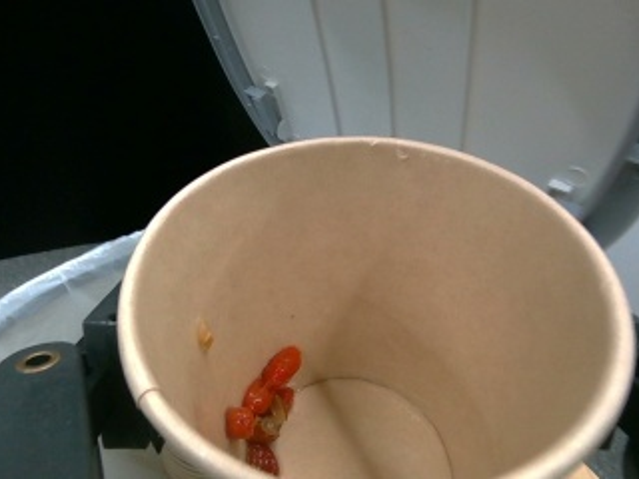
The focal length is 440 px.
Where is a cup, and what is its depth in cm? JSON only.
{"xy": [380, 300], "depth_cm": 14.5}
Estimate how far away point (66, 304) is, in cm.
20.7
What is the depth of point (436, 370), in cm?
14.0
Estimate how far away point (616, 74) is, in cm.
11.0
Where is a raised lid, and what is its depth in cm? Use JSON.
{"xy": [478, 80], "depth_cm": 14.6}
